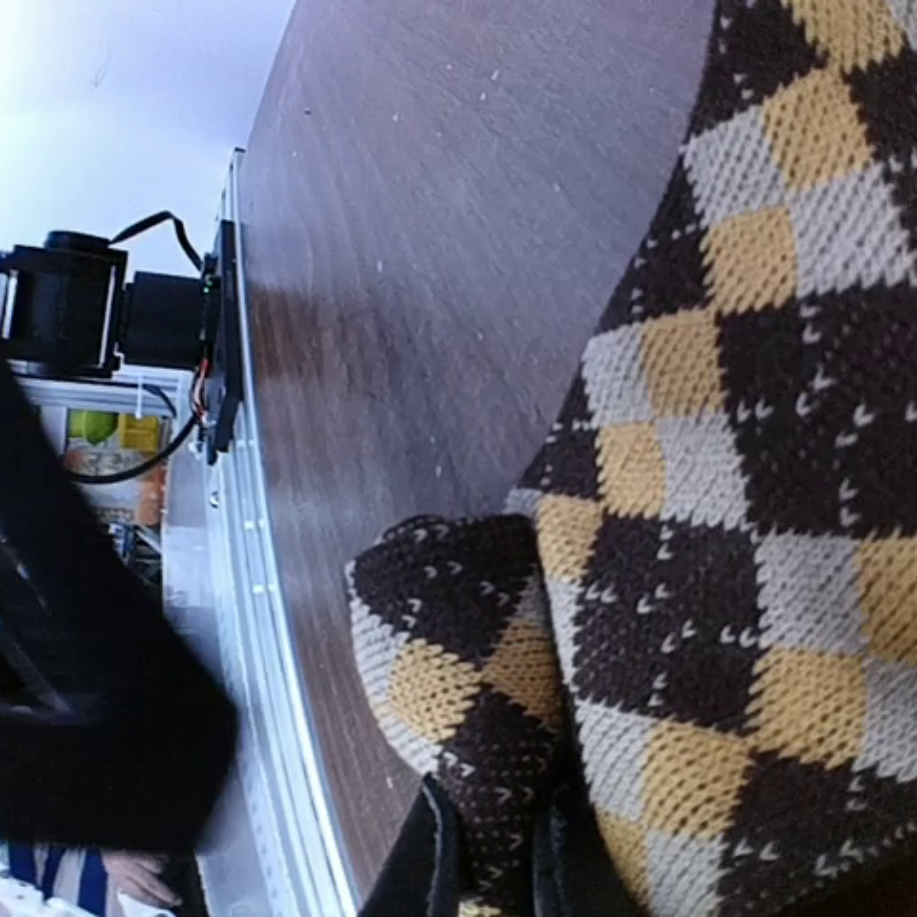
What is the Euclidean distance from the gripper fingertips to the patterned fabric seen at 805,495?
6.7 centimetres
